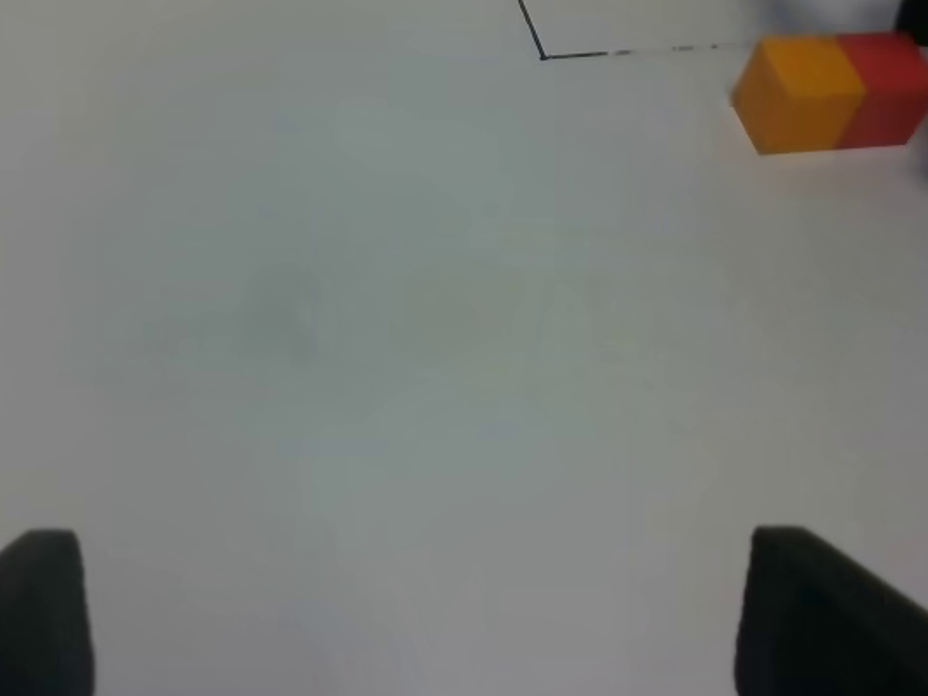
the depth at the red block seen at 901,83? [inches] 19.2
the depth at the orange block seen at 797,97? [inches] 19.0
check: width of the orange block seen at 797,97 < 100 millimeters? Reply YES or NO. YES
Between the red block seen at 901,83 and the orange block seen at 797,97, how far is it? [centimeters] 5.0
